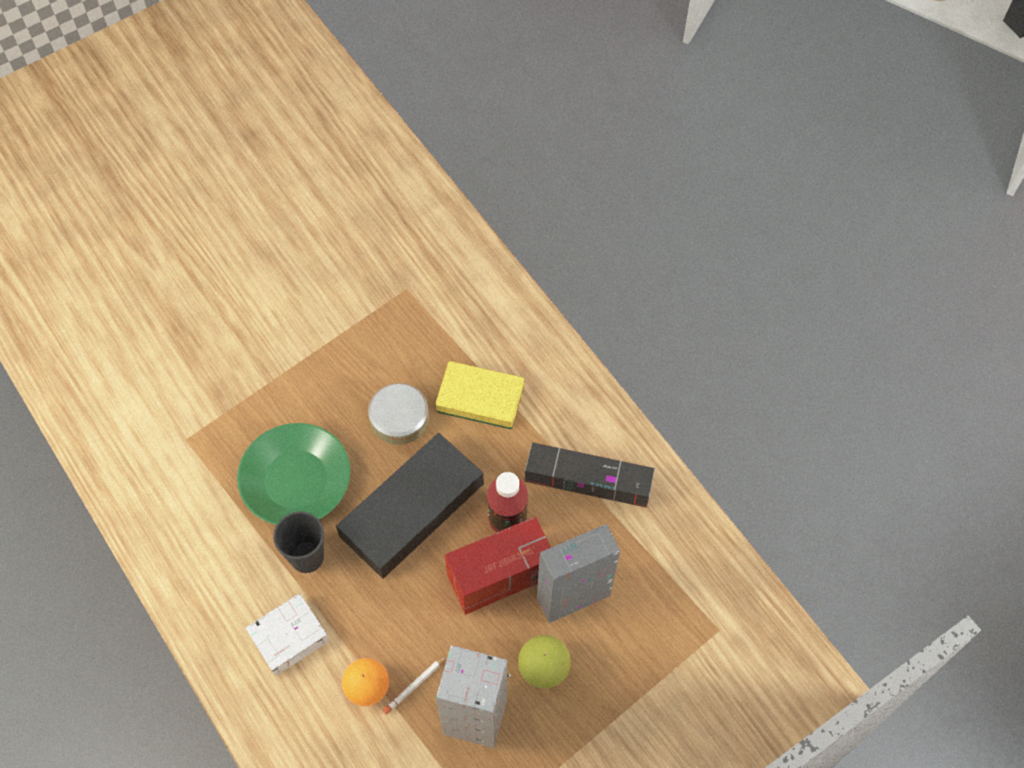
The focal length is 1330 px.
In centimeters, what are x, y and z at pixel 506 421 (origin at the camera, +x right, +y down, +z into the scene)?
(-0.8, 5.3, 189.1)

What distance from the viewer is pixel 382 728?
1.717m

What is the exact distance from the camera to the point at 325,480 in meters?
1.870

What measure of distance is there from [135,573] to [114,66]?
89.7 centimetres

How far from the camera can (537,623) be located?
5.843 feet

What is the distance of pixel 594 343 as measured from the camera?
267.0 cm

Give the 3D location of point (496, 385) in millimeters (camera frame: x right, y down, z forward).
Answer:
(-22, 2, 1913)

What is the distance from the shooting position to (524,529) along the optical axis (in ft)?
5.769

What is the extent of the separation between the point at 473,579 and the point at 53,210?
0.921 meters

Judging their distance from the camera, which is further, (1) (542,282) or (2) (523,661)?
(1) (542,282)

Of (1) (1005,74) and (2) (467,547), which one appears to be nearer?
(2) (467,547)

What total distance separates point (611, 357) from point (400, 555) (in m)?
0.970

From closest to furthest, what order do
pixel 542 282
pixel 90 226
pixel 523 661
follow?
pixel 523 661 < pixel 90 226 < pixel 542 282

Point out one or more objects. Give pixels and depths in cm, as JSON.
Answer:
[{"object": "box", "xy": [287, 634], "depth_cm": 174.2}, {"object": "plate", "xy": [293, 472], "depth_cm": 187.6}]

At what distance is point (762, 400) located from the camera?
102.89 inches

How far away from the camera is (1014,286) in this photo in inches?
107.73

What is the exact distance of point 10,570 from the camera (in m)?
2.446

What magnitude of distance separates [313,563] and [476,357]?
15.70 inches
